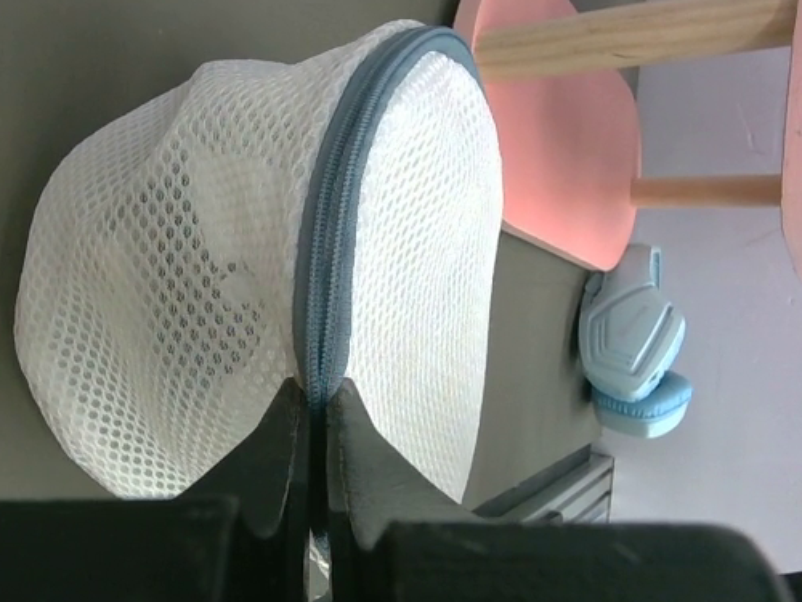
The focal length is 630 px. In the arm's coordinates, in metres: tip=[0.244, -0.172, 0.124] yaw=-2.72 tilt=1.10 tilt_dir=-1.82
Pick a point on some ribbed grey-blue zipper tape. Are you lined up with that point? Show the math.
Ribbed grey-blue zipper tape: pixel (323, 307)
Where the gripper would land if lowered vertically: (77, 348)
Offset right in the image ≈ -0.016 m (measured parallel to the ground, though from here the point appears right of the landing spot)
Offset up in the image ≈ 0.023 m
Image right, in the arm's axes = (cos(yaw), sin(yaw)) = (cos(-2.72), sin(-2.72)) = (-0.912, -0.409)
Image up, in the arm's axes = (-sin(yaw), cos(yaw)) = (0.409, -0.912)
Move = offset right * image right + offset up * image up = -0.016 * (-0.912, -0.409) + 0.023 * (0.409, -0.912) = (0.024, -0.014) m
Goal = tip + move = (0.244, -0.172) + (0.024, -0.014) = (0.268, -0.186) m
Length of the move = sqrt(0.024^2 + (-0.014)^2) = 0.028 m
Lined up (within 0.02 m)? 0.028 >= 0.02, so no
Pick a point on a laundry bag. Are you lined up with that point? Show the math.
Laundry bag: pixel (279, 222)
Where the gripper would land if lowered vertically: (77, 348)
Offset right in the image ≈ -0.016 m (measured parallel to the ground, though from here the point appears right of the landing spot)
Offset up in the image ≈ 0.040 m
Image right, in the arm's axes = (cos(yaw), sin(yaw)) = (cos(-2.72), sin(-2.72)) = (-0.912, -0.409)
Image up, in the arm's axes = (-sin(yaw), cos(yaw)) = (0.409, -0.912)
Move = offset right * image right + offset up * image up = -0.016 * (-0.912, -0.409) + 0.040 * (0.409, -0.912) = (0.031, -0.030) m
Goal = tip + move = (0.244, -0.172) + (0.031, -0.030) = (0.275, -0.202) m
Length of the move = sqrt(0.031^2 + (-0.030)^2) = 0.043 m
Lined up (within 0.02 m)? 0.043 >= 0.02, so no
